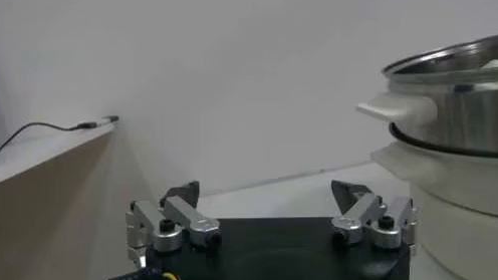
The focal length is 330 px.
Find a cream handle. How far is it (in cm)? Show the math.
Location: (394, 107)
Edge pixels: (359, 105), (437, 110)
Span in pixels = √((437 - 359)² + (110 - 105)²) = 78 px
Physical span ≈ 8.0 cm
Distance = focal length × physical span / span in pixels = 330 × 8.0 / 78 = 33.8 cm
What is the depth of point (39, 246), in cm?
78.3
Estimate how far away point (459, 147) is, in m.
0.281
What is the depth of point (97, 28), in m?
0.686
